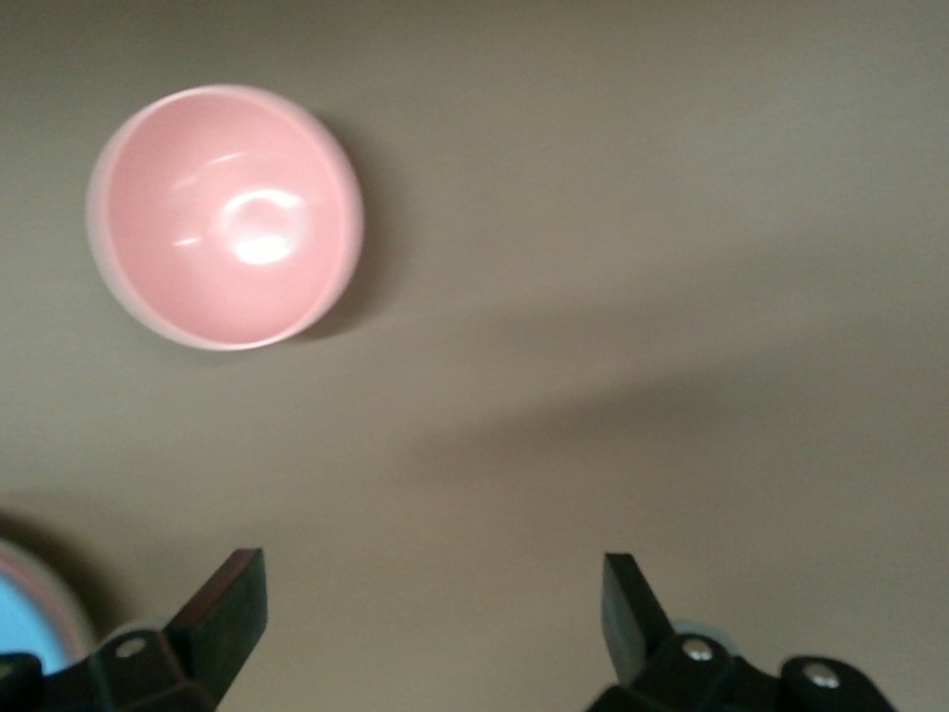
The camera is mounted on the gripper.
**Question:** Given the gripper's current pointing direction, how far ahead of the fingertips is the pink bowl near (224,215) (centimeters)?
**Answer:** Estimated 19 centimeters.

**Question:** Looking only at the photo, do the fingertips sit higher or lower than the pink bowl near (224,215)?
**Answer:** In the photo, the fingertips appear lower than the pink bowl near (224,215).

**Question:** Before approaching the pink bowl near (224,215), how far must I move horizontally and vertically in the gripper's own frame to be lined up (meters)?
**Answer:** Move 0.14 meters to the left and 0.12 meters up.

